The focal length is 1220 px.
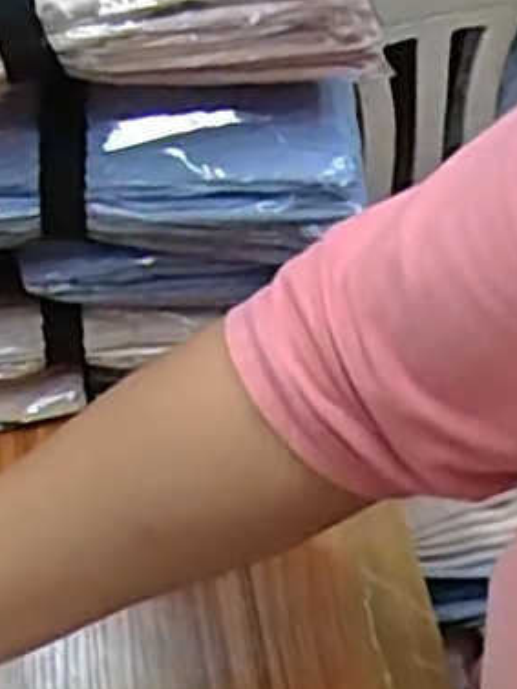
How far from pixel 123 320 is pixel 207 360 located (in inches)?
6.83

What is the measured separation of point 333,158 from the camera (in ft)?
1.627

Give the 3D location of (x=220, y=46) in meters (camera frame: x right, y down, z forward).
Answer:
(-0.014, -0.110, 0.444)

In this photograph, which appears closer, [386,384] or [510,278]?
[510,278]

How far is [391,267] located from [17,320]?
0.254m

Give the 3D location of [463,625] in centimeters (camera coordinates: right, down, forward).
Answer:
(14.2, 19.5, 86.7)

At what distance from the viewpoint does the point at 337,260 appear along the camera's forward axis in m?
0.381

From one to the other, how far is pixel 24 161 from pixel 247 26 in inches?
4.39

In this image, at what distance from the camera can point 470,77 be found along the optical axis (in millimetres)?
1121

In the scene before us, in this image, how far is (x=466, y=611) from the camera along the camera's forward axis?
33.95 inches

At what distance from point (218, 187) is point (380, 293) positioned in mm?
156

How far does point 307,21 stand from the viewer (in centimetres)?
44.3

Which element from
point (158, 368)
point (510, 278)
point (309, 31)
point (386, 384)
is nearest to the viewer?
point (510, 278)

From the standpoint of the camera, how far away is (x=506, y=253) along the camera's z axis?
0.316 metres

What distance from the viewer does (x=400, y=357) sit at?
0.352 m

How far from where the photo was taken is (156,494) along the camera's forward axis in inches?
15.40

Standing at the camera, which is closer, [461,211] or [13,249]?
[461,211]

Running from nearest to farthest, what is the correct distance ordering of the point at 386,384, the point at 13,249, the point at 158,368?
the point at 386,384, the point at 158,368, the point at 13,249

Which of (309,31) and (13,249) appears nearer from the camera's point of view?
(309,31)

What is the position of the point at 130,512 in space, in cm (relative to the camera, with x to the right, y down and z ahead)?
(-4.1, 5.4, 39.2)

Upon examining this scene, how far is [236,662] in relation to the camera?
21.12 inches

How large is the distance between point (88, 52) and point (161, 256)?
122 millimetres

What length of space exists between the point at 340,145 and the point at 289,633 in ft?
0.699
